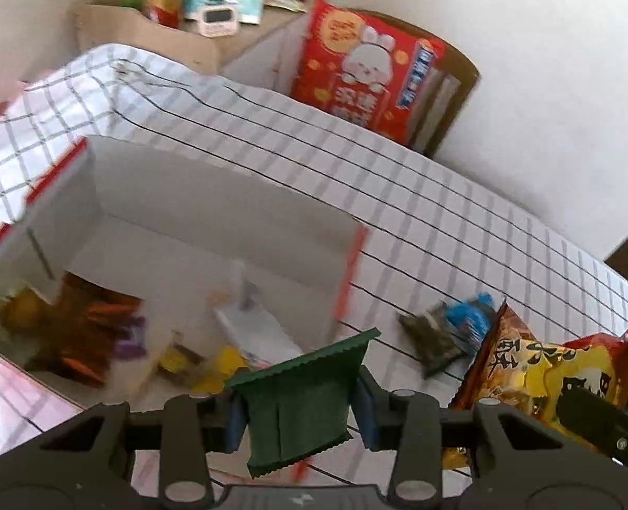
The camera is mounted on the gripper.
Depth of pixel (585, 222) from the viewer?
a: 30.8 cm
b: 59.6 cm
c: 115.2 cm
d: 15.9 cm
c
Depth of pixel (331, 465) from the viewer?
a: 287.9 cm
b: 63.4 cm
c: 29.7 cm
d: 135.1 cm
c
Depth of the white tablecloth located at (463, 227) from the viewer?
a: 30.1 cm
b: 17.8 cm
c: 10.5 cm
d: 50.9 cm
d
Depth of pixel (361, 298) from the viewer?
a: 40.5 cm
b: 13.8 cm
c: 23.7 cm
a
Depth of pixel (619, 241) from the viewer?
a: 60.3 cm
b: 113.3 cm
b
